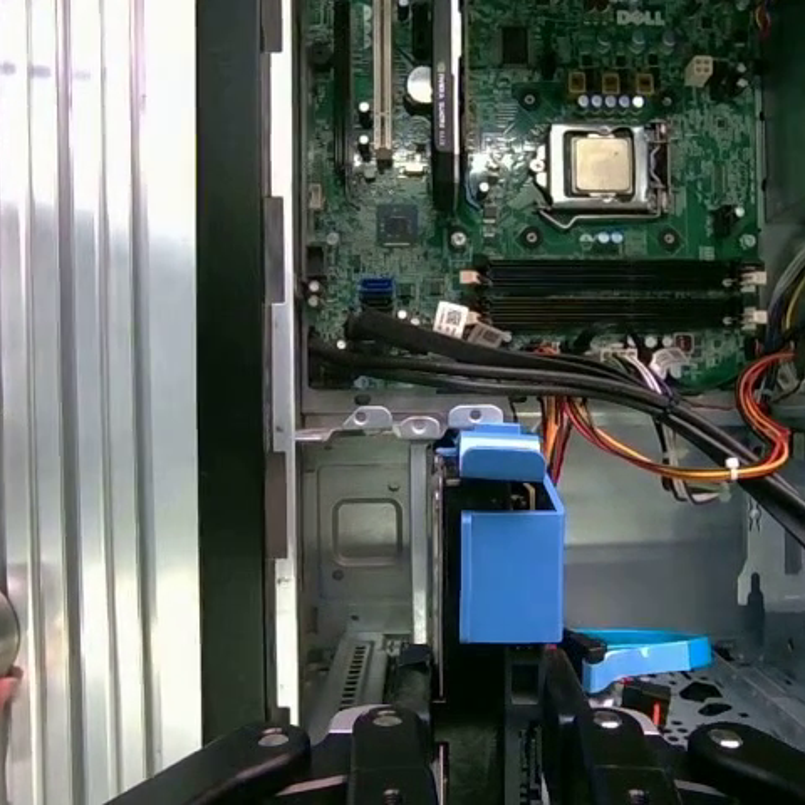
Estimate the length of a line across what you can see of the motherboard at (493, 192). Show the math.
True size ≈ 24.5 cm
Opposite edges: (306, 192), (757, 192)
Size in pixels = 757 − 306 = 451 px
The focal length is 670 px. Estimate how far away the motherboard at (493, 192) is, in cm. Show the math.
Distance = focal length × true size / size in pixels = 670 × 24.5 / 451 = 36.4 cm
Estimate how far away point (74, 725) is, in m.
0.361
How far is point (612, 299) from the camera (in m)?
0.349
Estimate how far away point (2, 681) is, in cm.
34.4
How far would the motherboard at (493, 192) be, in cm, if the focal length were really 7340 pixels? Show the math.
Distance = focal length × true size / size in pixels = 7340 × 24.5 / 451 = 398.7 cm
